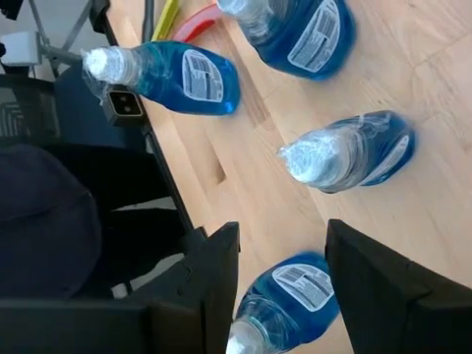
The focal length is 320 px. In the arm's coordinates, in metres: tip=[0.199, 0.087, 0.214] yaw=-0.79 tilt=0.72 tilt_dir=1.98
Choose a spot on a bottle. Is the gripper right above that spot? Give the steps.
Bottle: at (351, 148)
Where the gripper would land: (421, 179)
Error right in the image ~ -0.006 m
Error up in the image ~ 0.028 m
Image right, in the arm's axes = (cos(yaw), sin(yaw)) = (cos(-0.79), sin(-0.79)) = (0.704, -0.710)
Image up, in the arm's axes = (-sin(yaw), cos(yaw)) = (0.710, 0.704)
Move = error right * image right + error up * image up = -0.006 * (0.704, -0.710) + 0.028 * (0.710, 0.704) = (0.016, 0.024) m
New position = tip + move = (0.199, 0.087) + (0.016, 0.024) = (0.215, 0.111) m
Length of the move = sqrt(0.016**2 + 0.024**2) = 0.029 m
Lined up (within 0.02 m)? 0.029 >= 0.02, so no
